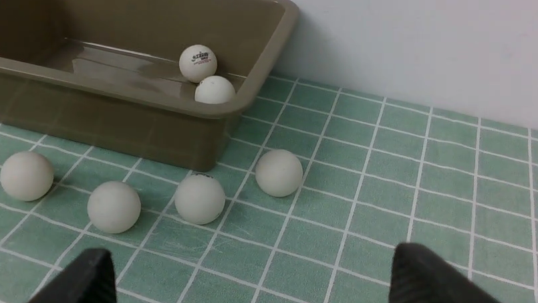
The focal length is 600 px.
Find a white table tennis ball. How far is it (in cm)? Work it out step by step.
Position in the image: (27, 168)
Opposite edges: (27, 152), (27, 200)
Size in pixels = 200 - 152 = 48 px
Actual size ≈ 3.9 cm
Distance = focal length × actual size / size in pixels = 600 × 3.9 / 48 = 48.8 cm
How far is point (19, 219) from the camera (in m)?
0.481
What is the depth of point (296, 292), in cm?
43.7
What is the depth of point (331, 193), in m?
0.526
